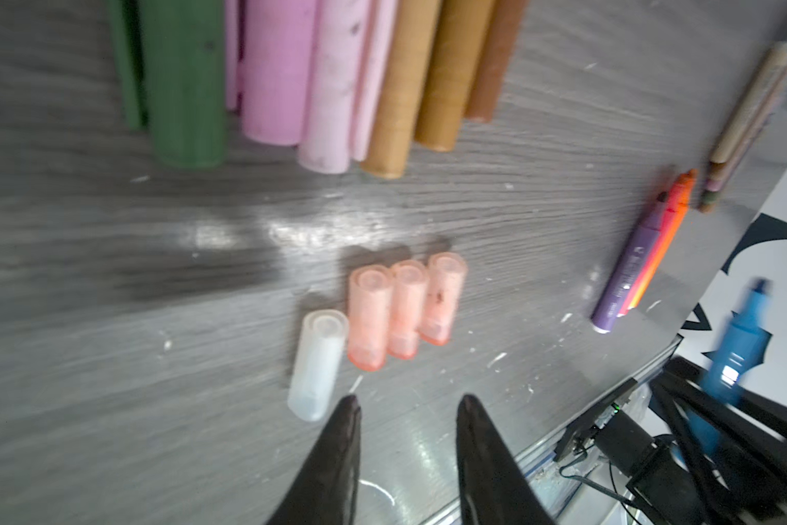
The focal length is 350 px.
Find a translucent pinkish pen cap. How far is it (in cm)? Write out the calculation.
Location: (447, 265)
Opposite edges: (429, 342), (451, 252)
Size in the image = √((451 − 429)² + (342 − 252)²) = 93 px
Actual size ≈ 3.8 cm
Distance from the camera = focal length × actual size / size in the image = 350 × 3.8 / 93 = 14.3 cm
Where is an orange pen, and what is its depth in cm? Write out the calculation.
Location: (677, 203)
Opposite edges: (634, 307), (691, 169)
Size in the image = √((691 − 634)² + (307 − 169)²) = 149 px
Actual size ≈ 11.5 cm
Distance from the camera = focal length × actual size / size in the image = 350 × 11.5 / 149 = 27.0 cm
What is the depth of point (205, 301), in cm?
9.6
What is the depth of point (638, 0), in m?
0.143
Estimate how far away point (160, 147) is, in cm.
6.7
